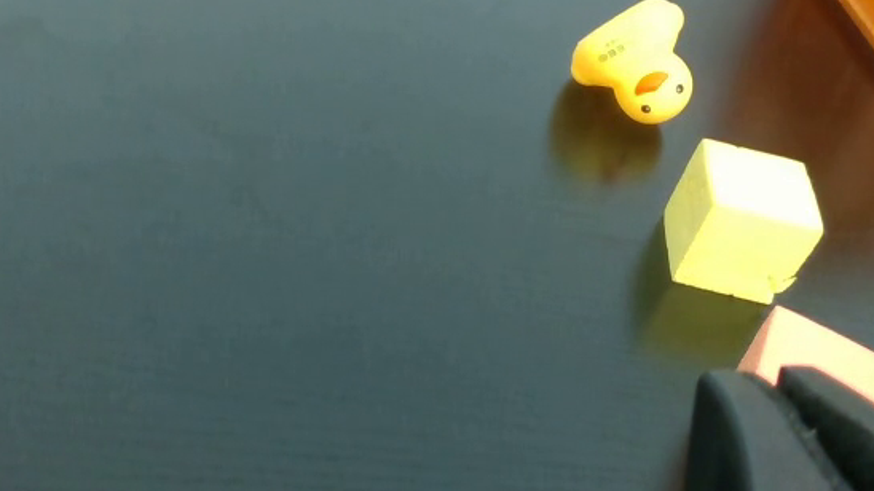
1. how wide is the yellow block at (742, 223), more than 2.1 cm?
Yes.
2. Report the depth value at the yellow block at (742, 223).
Approx. 30.3 cm.
